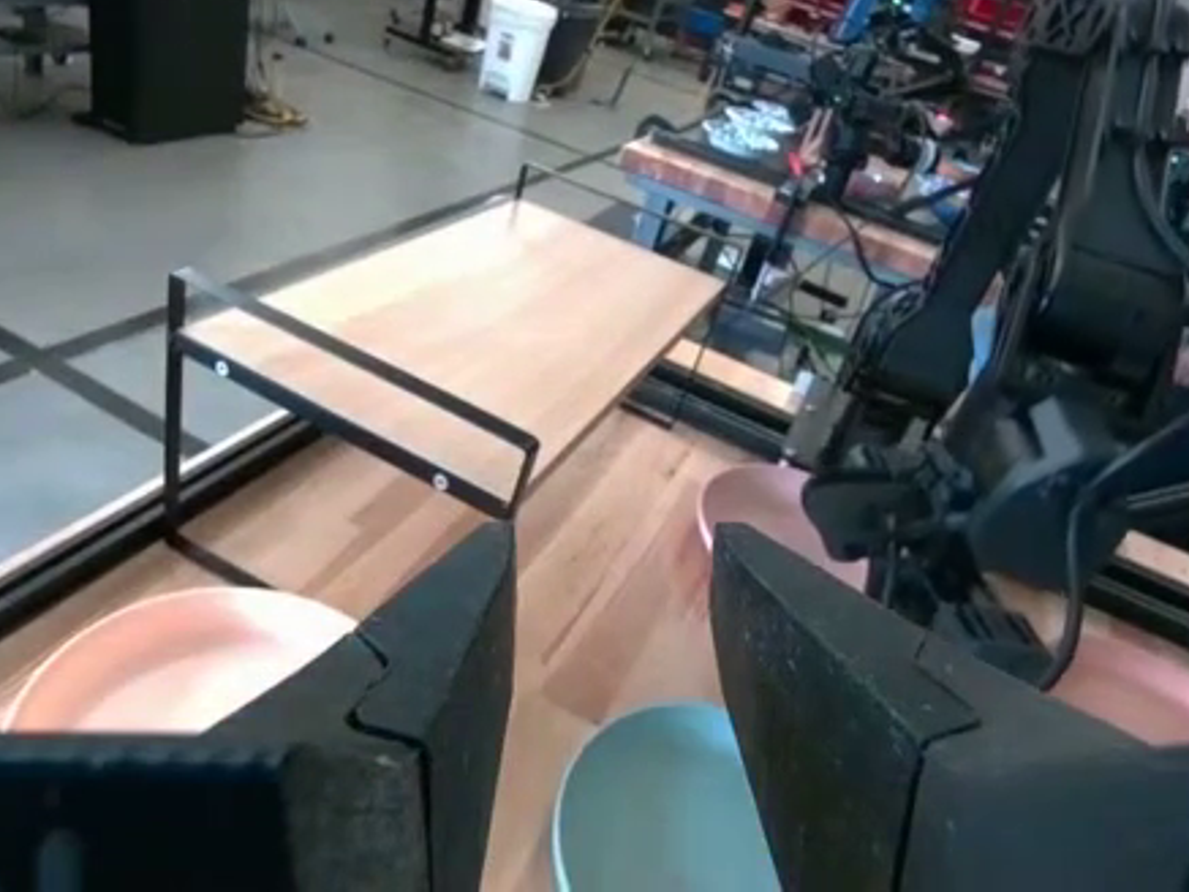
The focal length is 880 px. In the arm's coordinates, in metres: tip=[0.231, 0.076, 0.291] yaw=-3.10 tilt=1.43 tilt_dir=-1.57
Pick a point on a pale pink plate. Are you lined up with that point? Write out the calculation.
Pale pink plate: pixel (186, 656)
Going straight down, the gripper lands: below the image
Offset right in the image ≈ -0.130 m
Offset up in the image ≈ 0.255 m
Image right, in the arm's axes = (cos(yaw), sin(yaw)) = (cos(-3.10), sin(-3.10)) = (-0.999, -0.042)
Image up, in the arm's axes = (-sin(yaw), cos(yaw)) = (0.042, -0.999)
Move = offset right × image right + offset up × image up = -0.130 × (-0.999, -0.042) + 0.255 × (0.042, -0.999) = (0.141, -0.249) m
Goal = tip + move = (0.231, 0.076) + (0.141, -0.249) = (0.372, -0.173) m
Length of the move = √(0.141² + (-0.249)²) = 0.286 m
Lined up (within 0.02 m)? 0.286 ≥ 0.02, so no
